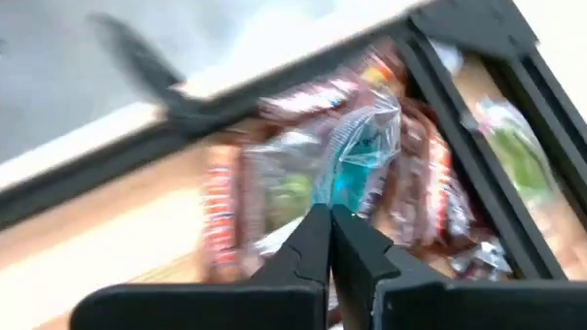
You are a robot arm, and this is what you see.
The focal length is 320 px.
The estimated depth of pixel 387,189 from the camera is 18.2 cm.
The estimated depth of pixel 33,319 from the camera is 20.6 cm.
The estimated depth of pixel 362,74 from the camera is 18.9 cm.
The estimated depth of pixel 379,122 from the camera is 17.0 cm.
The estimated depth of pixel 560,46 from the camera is 18.9 cm.
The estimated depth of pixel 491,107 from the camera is 17.8 cm.
